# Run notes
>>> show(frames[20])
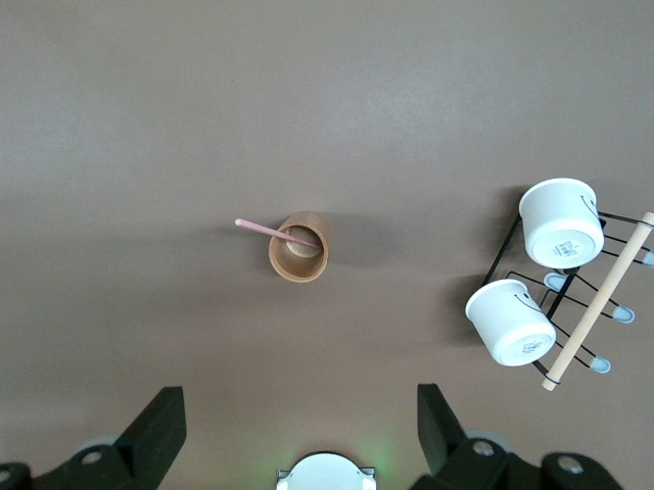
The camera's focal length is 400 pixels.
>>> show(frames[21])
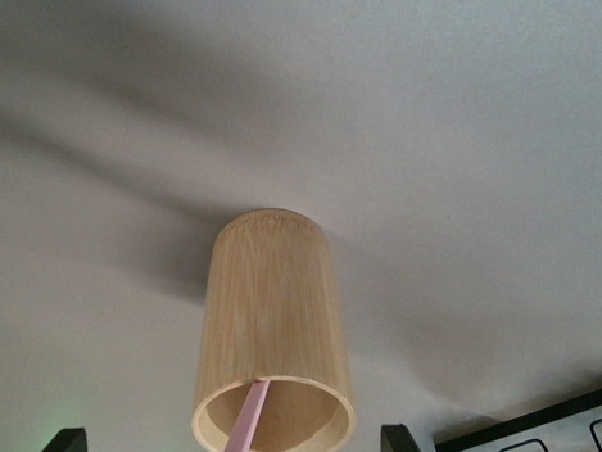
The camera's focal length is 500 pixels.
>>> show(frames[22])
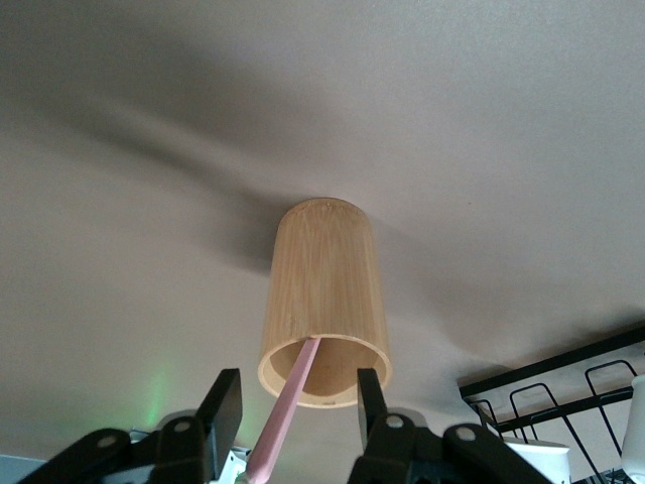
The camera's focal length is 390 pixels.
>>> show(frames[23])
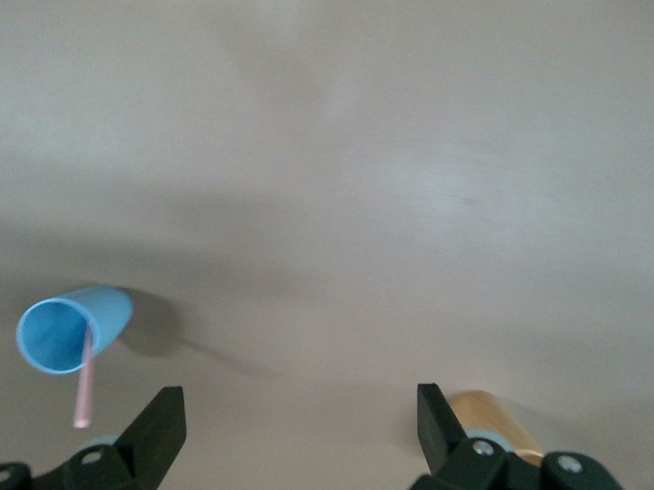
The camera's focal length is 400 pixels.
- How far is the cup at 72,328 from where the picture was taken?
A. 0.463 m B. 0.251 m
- A
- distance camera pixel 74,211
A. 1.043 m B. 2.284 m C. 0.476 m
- C
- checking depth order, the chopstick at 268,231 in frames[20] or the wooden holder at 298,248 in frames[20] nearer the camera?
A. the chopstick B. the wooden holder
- A
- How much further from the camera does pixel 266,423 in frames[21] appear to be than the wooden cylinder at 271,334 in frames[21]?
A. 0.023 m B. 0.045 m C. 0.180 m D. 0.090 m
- B
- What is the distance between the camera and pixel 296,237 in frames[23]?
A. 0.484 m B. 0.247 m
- A
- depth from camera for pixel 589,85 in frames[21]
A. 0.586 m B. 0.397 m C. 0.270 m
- C
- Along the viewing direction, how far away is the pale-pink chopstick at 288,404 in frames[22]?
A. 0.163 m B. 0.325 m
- A
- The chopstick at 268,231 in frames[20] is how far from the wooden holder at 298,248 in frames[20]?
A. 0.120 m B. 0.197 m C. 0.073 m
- A
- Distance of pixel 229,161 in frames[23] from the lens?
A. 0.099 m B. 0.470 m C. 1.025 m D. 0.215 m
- B
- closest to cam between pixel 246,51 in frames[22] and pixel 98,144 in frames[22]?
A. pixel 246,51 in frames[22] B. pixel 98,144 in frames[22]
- A
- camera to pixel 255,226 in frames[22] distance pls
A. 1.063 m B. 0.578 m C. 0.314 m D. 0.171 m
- C
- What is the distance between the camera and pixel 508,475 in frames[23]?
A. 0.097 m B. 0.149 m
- A
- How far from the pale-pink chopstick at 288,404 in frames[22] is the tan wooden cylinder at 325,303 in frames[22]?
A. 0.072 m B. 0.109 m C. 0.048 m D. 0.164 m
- A
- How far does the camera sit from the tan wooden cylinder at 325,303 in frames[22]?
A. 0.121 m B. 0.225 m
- B
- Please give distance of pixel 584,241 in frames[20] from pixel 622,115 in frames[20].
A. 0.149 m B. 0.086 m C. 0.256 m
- C
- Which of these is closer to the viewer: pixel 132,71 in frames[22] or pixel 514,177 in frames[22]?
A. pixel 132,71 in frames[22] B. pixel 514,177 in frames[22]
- A
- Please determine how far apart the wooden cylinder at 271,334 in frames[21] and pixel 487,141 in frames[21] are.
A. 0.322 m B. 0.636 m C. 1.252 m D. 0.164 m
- D
